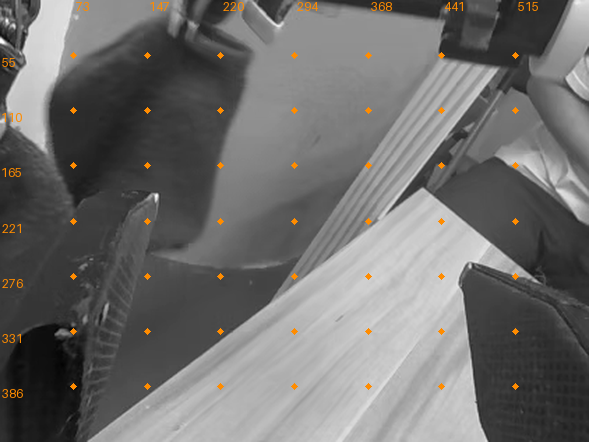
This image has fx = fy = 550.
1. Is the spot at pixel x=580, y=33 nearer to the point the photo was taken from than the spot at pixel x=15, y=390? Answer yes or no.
no
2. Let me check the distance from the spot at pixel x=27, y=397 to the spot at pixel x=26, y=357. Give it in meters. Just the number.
0.006
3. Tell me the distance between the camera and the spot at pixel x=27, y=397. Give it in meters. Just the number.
0.064
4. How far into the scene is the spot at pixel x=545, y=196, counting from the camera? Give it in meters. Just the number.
0.979
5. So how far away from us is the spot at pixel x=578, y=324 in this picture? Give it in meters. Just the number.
0.078
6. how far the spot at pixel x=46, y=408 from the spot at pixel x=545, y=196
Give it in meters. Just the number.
1.028
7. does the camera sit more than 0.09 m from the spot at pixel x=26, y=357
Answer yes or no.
no
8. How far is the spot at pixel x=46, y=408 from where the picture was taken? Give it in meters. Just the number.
0.065
